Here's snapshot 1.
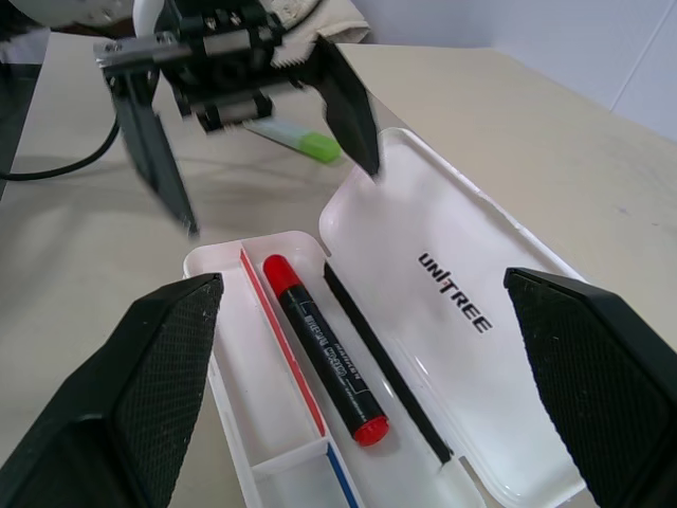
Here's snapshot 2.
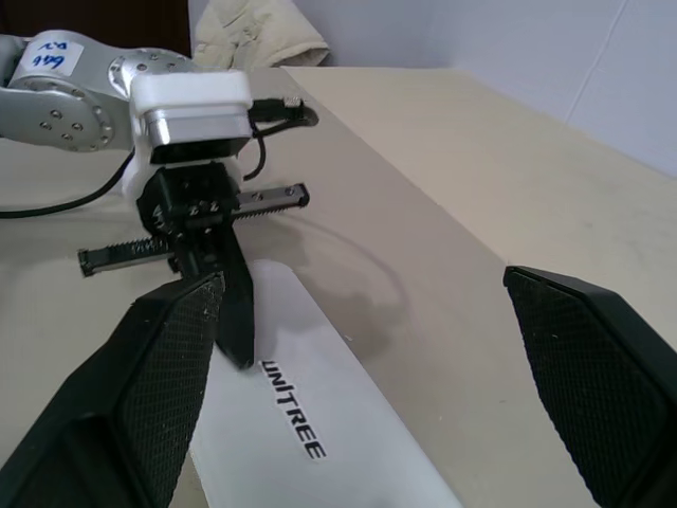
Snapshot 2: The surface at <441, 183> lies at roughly 447 mm from the camera.
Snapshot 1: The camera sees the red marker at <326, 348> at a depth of 199 mm.
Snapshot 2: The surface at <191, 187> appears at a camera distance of 205 mm.
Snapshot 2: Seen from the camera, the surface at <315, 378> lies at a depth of 218 mm.
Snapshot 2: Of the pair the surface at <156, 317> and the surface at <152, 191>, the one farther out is the surface at <152, 191>.
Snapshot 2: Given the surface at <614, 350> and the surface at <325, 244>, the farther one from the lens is the surface at <325, 244>.
